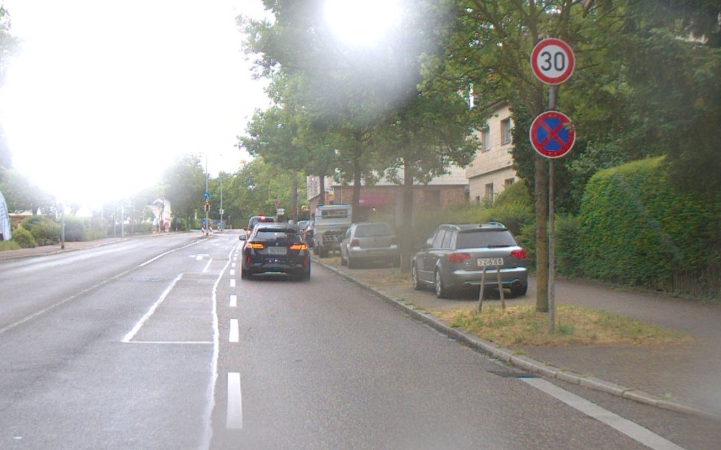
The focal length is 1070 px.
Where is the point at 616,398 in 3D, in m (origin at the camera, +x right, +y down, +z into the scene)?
(2.36, 1.53, 10.17)

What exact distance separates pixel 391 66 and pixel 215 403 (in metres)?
19.1

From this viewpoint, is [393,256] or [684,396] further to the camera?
[393,256]

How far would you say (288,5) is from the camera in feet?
90.4

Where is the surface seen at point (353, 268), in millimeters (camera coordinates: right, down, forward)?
(-248, 1290, 33969)

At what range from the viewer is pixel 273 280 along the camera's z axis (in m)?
28.1

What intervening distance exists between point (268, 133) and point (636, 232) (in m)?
32.4

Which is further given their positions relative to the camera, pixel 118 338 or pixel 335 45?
pixel 335 45

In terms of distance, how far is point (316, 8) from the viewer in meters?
27.4

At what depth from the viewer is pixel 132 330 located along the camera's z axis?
15007 millimetres

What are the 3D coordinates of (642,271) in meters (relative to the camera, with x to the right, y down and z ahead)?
(5.48, 0.87, 21.49)

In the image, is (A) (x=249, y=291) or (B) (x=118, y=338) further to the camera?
(A) (x=249, y=291)

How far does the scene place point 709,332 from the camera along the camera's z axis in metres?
14.0

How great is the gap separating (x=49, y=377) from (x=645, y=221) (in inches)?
539

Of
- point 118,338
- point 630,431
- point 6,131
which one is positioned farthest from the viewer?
point 6,131

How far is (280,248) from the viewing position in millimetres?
28417

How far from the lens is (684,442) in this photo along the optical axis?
8.23 metres

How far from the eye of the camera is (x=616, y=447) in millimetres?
7796

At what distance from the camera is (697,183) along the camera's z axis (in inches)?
556

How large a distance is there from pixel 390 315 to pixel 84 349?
7.02 meters

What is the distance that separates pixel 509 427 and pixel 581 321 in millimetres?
7140

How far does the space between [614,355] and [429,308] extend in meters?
6.67

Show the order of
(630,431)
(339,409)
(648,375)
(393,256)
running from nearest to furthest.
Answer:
(630,431)
(339,409)
(648,375)
(393,256)
